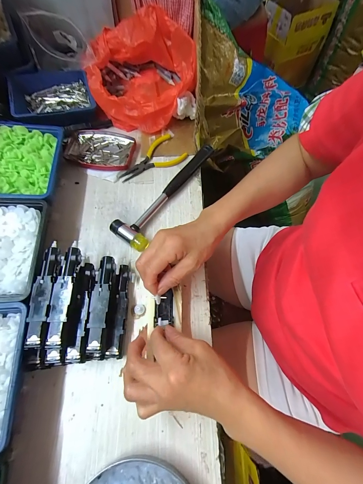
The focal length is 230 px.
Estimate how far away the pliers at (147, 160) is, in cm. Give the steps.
Edge pixels: (117, 178), (172, 135)
True size across the line of sight ~ 12.7 cm
Apparent size = sqrt((172 - 117)**2 + (178 - 135)**2) = 70 px
Depth = focal length * true size / apparent size = 230 * 12.7 / 70 = 41.7 cm
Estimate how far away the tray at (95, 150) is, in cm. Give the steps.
Edge pixels: (66, 141), (133, 156)
True size across the line of sight ~ 12.8 cm
Apparent size = sqrt((133 - 66)**2 + (156 - 141)**2) = 69 px
Depth = focal length * true size / apparent size = 230 * 12.8 / 69 = 42.7 cm
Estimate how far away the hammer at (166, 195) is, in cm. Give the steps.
Edge pixels: (122, 240), (213, 149)
True size across the line of sight ~ 21.8 cm
Apparent size = sqrt((213 - 122)**2 + (240 - 149)**2) = 129 px
Depth = focal length * true size / apparent size = 230 * 21.8 / 129 = 38.9 cm
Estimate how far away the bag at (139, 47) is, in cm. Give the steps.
Edge pixels: (145, 5), (145, 133)
True size across the line of sight ~ 24.4 cm
Apparent size = 133 - 5 = 128 px
Depth = focal length * true size / apparent size = 230 * 24.4 / 128 = 43.8 cm
